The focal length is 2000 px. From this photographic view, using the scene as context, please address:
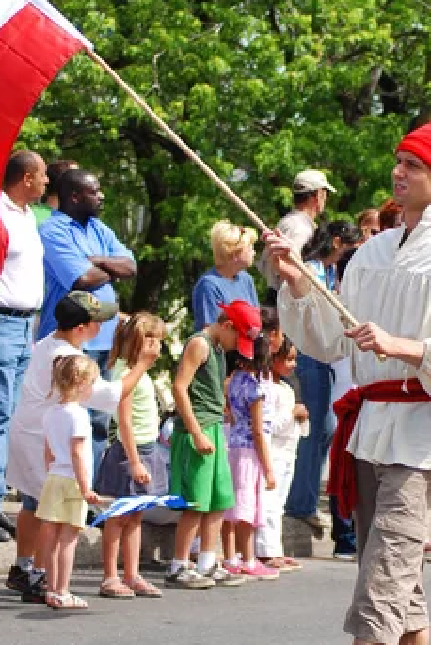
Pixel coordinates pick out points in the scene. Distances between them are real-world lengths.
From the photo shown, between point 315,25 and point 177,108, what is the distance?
2232 millimetres

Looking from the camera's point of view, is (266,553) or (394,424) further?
(266,553)

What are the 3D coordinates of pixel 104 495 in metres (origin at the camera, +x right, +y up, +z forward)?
(-0.64, -1.00, 11.55)

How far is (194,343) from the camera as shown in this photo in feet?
35.1

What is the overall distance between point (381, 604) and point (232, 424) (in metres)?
4.93

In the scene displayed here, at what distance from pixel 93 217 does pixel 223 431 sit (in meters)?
1.63

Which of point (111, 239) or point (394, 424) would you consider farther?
point (111, 239)

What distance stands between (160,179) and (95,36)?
3.78m

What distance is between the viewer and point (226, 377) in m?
11.3

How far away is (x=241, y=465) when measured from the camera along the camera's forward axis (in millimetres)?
11127

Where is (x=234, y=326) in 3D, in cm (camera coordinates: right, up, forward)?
(10, -2, 1090)

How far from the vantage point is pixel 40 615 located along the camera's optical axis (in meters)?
9.42

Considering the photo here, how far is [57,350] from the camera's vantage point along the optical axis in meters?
10.2

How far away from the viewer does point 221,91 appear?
79.2 ft

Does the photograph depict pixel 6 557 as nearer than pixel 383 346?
No

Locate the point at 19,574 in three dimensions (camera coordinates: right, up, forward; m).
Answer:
(-0.99, -1.27, 10.10)

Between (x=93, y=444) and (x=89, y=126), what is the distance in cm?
1659

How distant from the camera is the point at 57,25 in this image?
6.95 metres

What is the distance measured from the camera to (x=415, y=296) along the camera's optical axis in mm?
6508

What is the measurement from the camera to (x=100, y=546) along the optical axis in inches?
447

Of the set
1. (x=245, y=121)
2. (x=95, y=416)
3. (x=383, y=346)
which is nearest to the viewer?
(x=383, y=346)

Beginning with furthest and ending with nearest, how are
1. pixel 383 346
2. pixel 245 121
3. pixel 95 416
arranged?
1. pixel 245 121
2. pixel 95 416
3. pixel 383 346

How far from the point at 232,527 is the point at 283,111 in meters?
14.3
